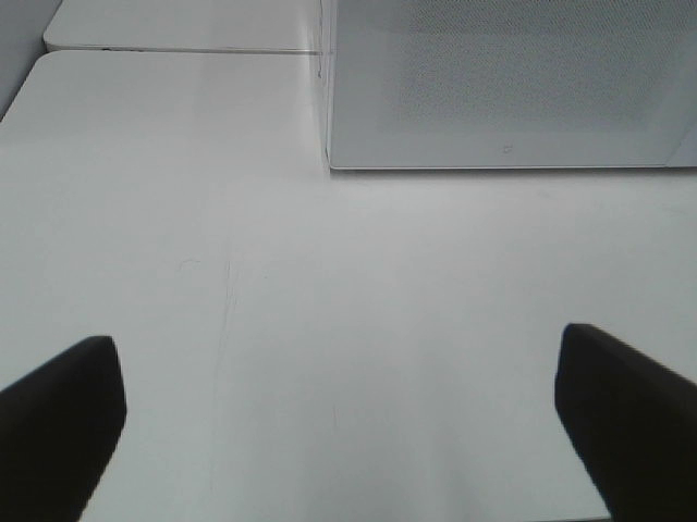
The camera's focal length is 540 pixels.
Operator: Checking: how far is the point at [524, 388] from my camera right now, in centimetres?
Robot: 38.7 cm
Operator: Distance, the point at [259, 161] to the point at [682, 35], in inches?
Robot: 15.0 in
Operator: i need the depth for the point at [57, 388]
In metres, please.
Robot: 0.095 m
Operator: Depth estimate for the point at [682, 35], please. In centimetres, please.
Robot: 43.3 cm
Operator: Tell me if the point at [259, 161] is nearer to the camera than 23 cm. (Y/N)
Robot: N
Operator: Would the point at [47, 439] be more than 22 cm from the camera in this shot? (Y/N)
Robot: N
